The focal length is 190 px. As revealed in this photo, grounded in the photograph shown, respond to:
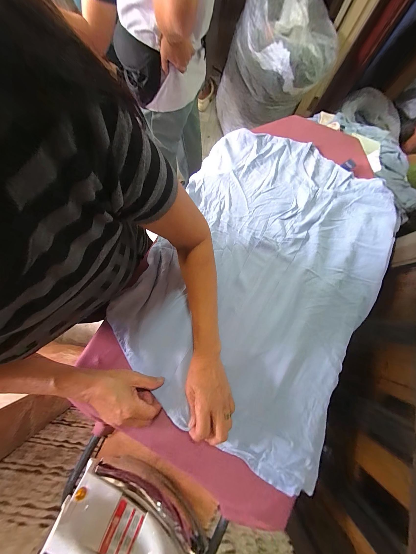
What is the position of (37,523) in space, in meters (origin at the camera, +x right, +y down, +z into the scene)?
(-0.355, 0.513, 0.390)

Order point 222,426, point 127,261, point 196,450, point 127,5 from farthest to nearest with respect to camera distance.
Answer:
point 127,5
point 196,450
point 222,426
point 127,261

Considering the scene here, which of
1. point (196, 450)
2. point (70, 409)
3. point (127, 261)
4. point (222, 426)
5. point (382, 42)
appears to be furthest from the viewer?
point (382, 42)

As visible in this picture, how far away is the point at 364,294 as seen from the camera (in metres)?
0.396

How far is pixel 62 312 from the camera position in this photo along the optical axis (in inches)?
8.60

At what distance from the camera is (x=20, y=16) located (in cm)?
8.6

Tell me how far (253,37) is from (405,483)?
1.683 m

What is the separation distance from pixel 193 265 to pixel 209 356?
16.3 cm

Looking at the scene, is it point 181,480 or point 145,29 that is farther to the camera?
point 145,29

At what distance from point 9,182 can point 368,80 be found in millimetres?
2231

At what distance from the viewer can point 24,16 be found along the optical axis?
0.086 metres

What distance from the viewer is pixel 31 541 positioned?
0.361 m

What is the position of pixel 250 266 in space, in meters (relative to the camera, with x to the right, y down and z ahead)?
(0.092, -0.024, 0.407)

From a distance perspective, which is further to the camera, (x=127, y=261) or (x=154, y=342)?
(x=154, y=342)

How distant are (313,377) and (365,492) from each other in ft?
0.708

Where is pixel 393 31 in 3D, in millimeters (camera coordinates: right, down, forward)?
(1081, -1430, 1091)

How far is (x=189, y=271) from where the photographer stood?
0.340 m

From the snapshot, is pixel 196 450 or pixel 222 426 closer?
pixel 222 426

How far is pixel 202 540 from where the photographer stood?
1.070 ft

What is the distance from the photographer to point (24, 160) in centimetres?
11.4

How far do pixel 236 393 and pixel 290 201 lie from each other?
43.7 cm

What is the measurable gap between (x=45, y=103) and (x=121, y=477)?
1.663 feet

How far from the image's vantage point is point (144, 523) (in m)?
0.292
